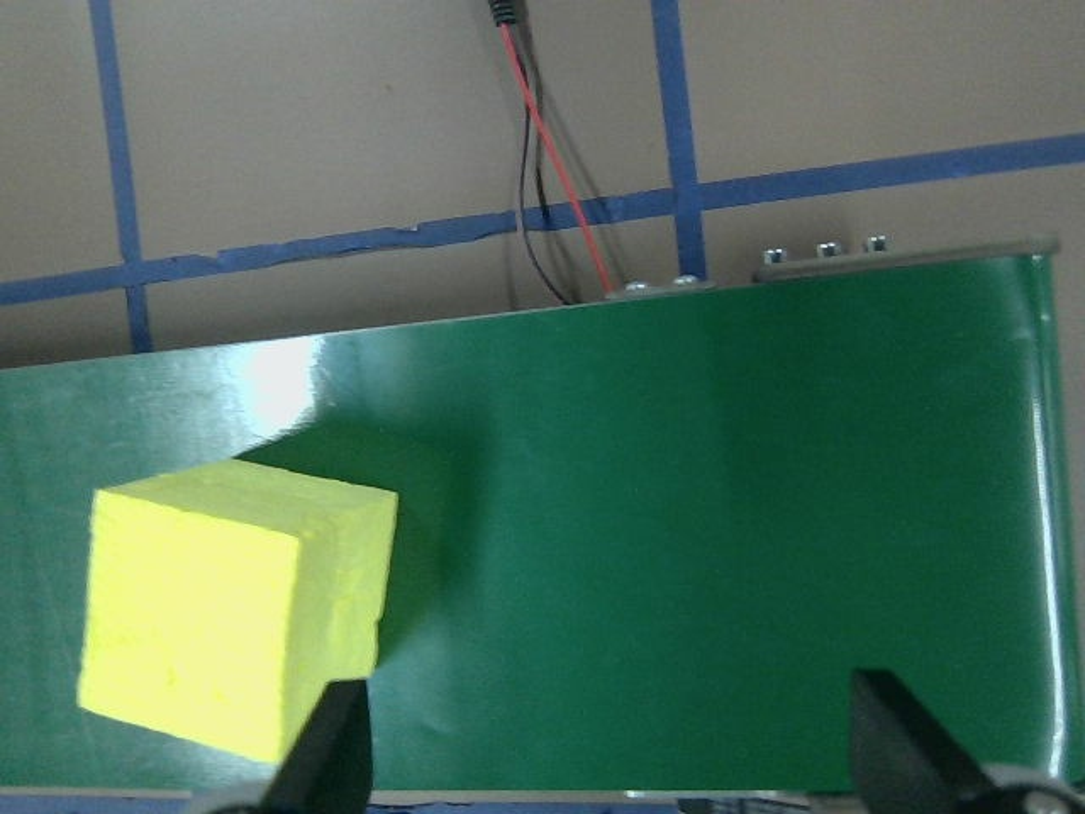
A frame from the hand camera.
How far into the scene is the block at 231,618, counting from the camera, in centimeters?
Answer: 20.4
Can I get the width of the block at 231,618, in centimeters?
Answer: 8.3
